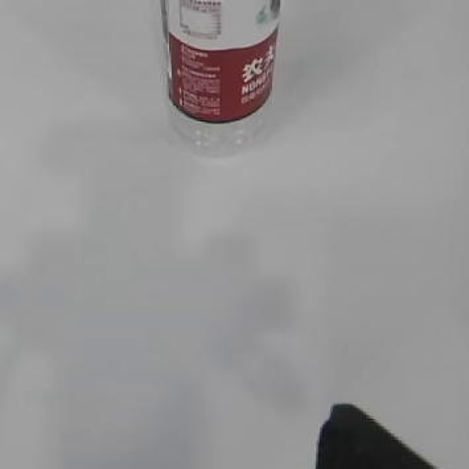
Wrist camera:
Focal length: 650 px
(1) Tool tip moves 0.2 m along its heading. Still short of the bottle afterwards?
a. Yes
b. No
Solution: a
(2) is the bottle left of the jaws
a. Yes
b. No
Solution: b
(3) Figure out if the end effector must move up or down in its own image frame to point at the bottle.
a. down
b. up
Solution: b
